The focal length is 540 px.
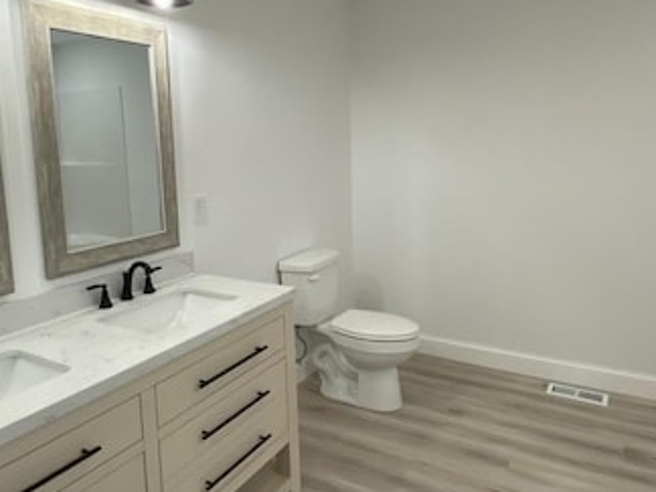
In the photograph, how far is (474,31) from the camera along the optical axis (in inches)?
121

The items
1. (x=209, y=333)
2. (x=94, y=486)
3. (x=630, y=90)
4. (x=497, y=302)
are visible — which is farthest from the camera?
(x=497, y=302)

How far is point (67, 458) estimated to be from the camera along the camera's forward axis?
49.0 inches

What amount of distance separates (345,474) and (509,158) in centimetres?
190

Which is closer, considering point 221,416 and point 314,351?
point 221,416

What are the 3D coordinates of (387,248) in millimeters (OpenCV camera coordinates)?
(365, -1, 3577)

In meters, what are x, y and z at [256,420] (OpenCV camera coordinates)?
(-0.27, 0.61, 1.93)

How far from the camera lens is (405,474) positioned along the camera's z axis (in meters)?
2.41

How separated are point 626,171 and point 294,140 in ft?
5.60

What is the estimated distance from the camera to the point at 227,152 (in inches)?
97.0

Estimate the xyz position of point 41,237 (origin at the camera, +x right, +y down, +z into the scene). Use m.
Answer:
(-0.94, -0.03, 1.67)

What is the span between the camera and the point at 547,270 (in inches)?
124

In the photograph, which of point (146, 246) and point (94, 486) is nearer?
point (94, 486)

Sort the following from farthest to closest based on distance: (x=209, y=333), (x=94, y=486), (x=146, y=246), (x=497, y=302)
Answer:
(x=497, y=302) > (x=146, y=246) > (x=209, y=333) > (x=94, y=486)

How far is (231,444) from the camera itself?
181cm

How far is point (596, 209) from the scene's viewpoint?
2991 mm

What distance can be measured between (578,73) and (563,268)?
1.04 meters

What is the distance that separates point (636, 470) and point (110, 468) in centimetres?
217

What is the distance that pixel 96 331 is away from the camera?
64.7 inches

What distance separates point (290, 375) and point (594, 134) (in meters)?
2.04

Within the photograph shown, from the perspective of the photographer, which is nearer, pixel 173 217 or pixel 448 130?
pixel 173 217

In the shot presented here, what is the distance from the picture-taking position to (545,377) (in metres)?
3.27

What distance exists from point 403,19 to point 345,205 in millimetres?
1198
